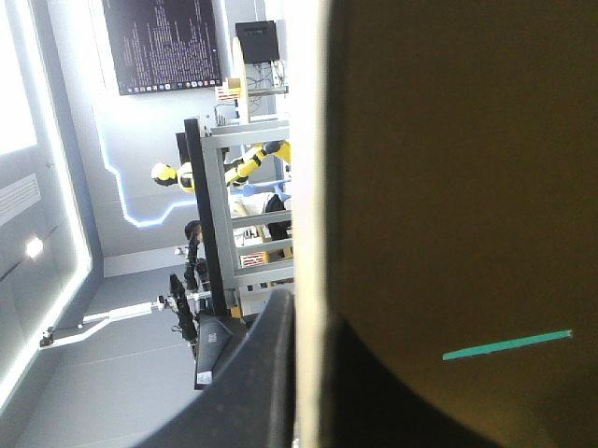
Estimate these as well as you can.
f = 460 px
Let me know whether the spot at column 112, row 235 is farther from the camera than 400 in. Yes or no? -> No.
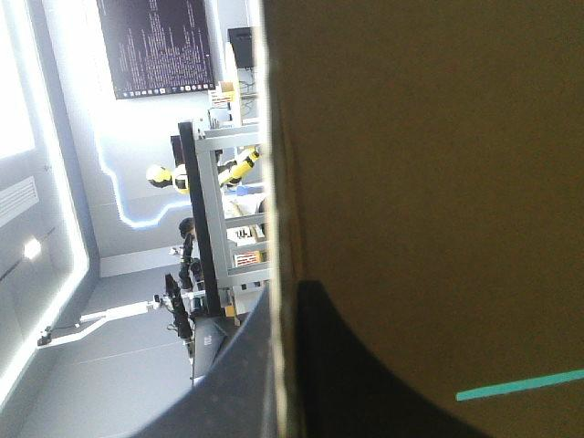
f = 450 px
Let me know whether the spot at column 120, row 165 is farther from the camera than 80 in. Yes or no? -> Yes.
